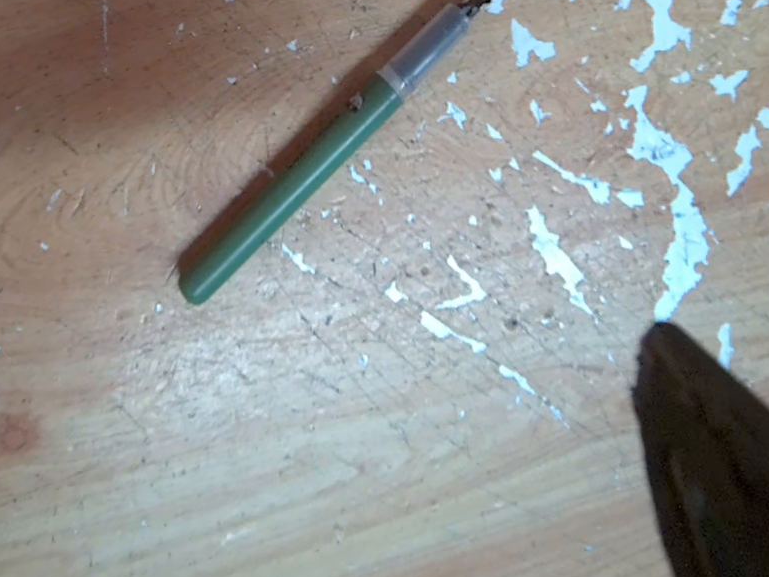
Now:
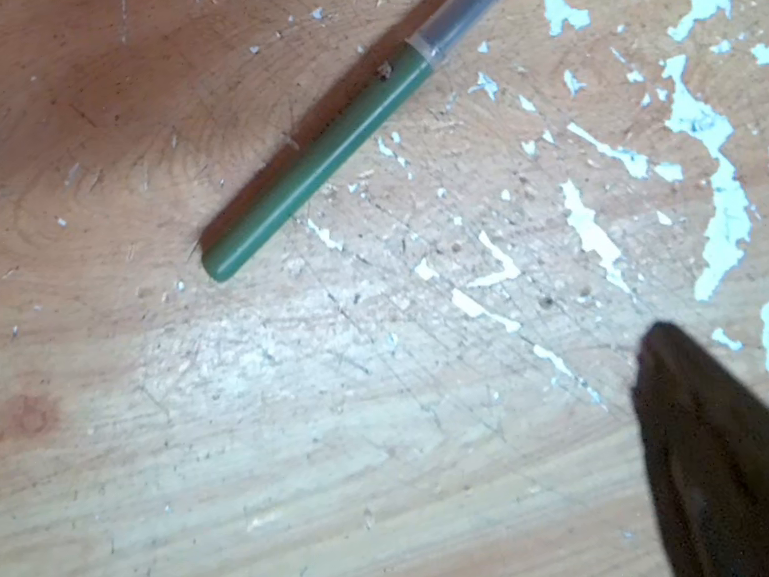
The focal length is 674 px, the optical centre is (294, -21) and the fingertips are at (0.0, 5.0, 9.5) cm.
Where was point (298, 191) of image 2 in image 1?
[273, 217]
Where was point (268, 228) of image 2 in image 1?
[244, 252]
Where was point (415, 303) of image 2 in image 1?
[385, 324]
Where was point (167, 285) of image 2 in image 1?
[145, 307]
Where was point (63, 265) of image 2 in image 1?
[45, 288]
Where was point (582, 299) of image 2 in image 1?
[545, 320]
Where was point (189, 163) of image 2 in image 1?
[168, 189]
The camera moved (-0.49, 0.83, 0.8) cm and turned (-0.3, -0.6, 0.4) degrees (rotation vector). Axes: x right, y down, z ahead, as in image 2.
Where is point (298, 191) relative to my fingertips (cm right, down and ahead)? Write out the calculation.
In image 1: (273, 217)
Lens distortion: small, but non-square pixels can throw off triangulation
Depth ≈ 18.4 cm
Right of the camera ≈ 0.1 cm
Down from the camera ≈ 5.4 cm
Offset = (right, down, depth) − fingertips = (0.1, 5.4, 18.4) − (0.0, 5.0, 9.5) = (0.1, 0.4, 8.9) cm
Between the fingers? no
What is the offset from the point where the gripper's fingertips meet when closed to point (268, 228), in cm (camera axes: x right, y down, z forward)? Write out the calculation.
In image 1: (244, 252)
Lens distortion: small, but non-square pixels can throw off triangulation
Depth ≈ 18.3 cm
Right of the camera ≈ -0.7 cm
Down from the camera ≈ 6.3 cm
Offset = (right, down, depth) − fingertips = (-0.7, 6.3, 18.3) − (0.0, 5.0, 9.5) = (-0.7, 1.3, 8.8) cm
Between the fingers? no
